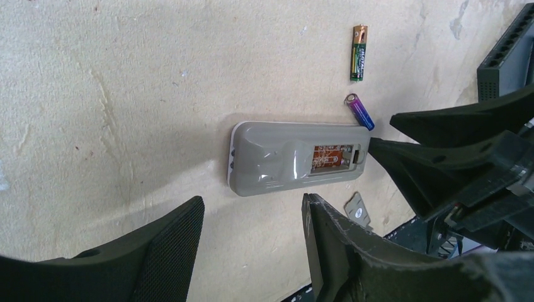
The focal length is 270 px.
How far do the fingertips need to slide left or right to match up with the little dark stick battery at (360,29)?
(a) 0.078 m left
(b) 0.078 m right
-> (b) 0.078 m right
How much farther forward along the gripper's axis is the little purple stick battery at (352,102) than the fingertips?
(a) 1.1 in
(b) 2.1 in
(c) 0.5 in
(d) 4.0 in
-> (d) 4.0 in
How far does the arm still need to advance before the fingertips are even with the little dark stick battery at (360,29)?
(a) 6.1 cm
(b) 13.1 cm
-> (b) 13.1 cm
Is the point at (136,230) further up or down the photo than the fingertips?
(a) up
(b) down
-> (b) down
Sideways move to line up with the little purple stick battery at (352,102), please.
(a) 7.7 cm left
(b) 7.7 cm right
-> (b) 7.7 cm right
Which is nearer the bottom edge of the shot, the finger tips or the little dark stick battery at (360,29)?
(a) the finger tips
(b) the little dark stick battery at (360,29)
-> (a) the finger tips
